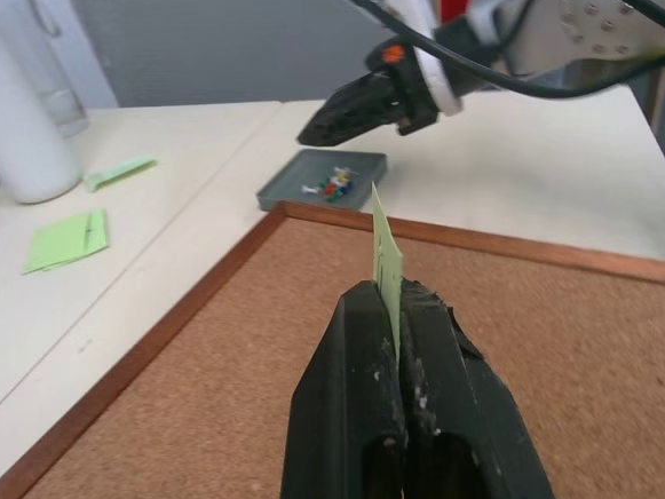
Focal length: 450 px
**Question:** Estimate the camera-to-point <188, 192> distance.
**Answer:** 464 millimetres

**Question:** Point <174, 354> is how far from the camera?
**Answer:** 266 millimetres

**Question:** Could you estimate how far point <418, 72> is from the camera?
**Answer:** 292 millimetres

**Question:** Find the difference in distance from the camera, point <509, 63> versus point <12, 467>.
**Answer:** 54 millimetres

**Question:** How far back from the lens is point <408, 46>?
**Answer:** 285 millimetres

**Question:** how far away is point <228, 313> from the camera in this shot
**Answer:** 287 millimetres

